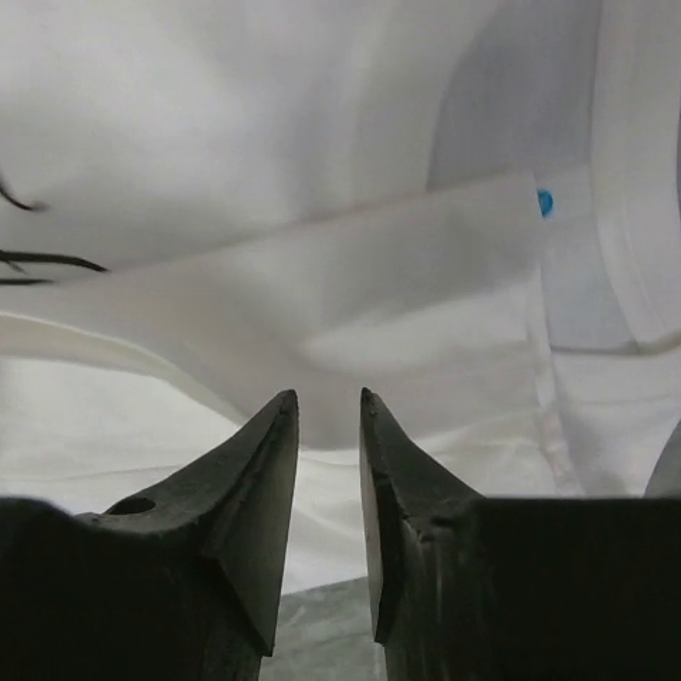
Tell me the gap between the fingertips and the white t-shirt at pixel [205, 149]. Answer: about 7.7 centimetres
